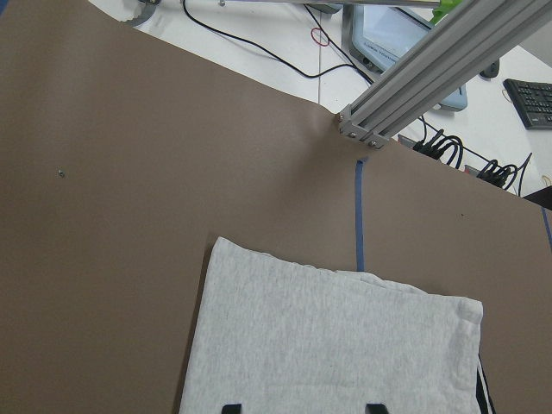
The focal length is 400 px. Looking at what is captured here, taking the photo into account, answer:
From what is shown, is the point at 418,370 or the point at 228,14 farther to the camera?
the point at 228,14

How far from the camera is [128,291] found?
0.318 metres

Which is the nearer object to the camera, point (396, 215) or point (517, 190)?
point (396, 215)

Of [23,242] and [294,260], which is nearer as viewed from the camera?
[23,242]

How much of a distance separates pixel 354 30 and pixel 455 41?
1.415ft

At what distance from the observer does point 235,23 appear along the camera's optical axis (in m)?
0.653

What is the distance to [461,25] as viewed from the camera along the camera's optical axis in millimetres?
357

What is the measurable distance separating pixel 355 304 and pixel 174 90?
0.290 meters

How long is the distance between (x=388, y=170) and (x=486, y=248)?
7.42 inches

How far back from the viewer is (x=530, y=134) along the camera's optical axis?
1.033 metres

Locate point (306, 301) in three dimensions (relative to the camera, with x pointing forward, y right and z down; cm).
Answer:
(39.1, 2.9, 9.0)

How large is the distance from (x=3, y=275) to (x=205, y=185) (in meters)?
0.177

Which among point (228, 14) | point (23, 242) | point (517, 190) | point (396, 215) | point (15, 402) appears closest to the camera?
point (15, 402)

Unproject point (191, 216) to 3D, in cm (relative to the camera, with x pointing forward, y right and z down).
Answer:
(36.8, -7.8, 0.6)

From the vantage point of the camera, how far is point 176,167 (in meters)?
0.380

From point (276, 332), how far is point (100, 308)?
151mm

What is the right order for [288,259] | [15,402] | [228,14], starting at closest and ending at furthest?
1. [15,402]
2. [288,259]
3. [228,14]

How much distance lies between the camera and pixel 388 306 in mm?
438

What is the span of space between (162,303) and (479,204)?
1.601ft

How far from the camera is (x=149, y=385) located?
0.982 feet

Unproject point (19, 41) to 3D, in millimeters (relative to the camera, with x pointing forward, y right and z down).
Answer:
(352, -227, -148)

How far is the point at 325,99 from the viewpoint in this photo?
0.687m

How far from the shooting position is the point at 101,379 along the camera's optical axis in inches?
11.26
